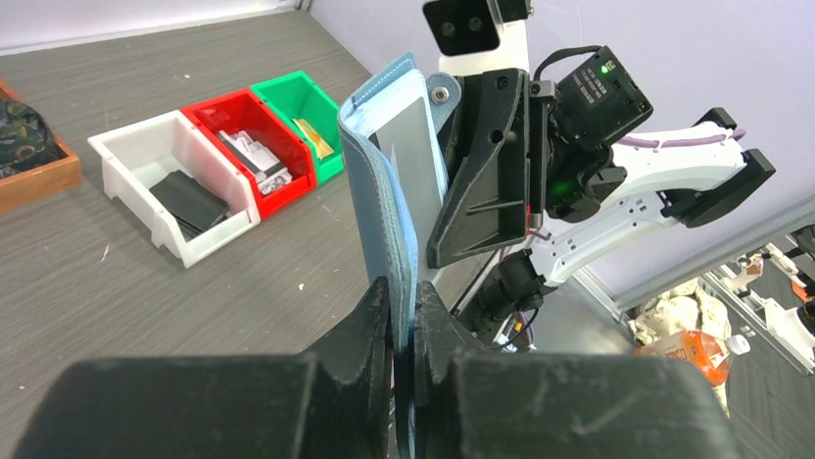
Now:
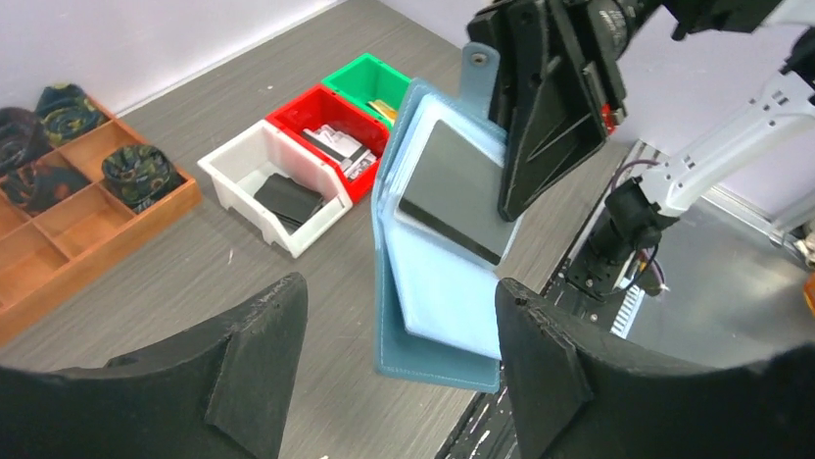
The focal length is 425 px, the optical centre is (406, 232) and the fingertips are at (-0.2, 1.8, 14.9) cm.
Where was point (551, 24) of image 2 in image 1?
[520, 97]
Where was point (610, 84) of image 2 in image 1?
[538, 186]
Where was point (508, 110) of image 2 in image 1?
[455, 160]
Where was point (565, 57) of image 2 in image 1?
[519, 136]
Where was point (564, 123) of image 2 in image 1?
[498, 200]
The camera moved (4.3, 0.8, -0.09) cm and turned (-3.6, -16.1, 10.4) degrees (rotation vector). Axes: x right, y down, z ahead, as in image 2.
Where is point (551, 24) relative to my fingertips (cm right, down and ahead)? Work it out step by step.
Same point in image 1: (520, 97)
Lens distortion: small
With the camera's turn undone = (520, 97) rotated by (3.6, 16.1, -10.4) degrees = (632, 16)
Shift in x = 632 - 551 = 81 px
Pixels from centre = 632 - 406 = 226 px
Depth = (focal length * move right - pixels from centre * move ahead) / shift = (425 * 4.3 - 226 * (-0.09)) / 81 = (1827.5 - (-20.34)) / 81 = 1847.84 / 81 = 22.8 cm
Right of the camera ~ 7.9 cm
Down from the camera ~ -11.3 cm
From the fingertips = (right, down, depth) - fingertips = (7.9, -11.3, 22.8) - (-0.2, 1.8, 14.9) = (8.1, -13.1, 7.9) cm
If I closed now, would that point be between the fingertips? no
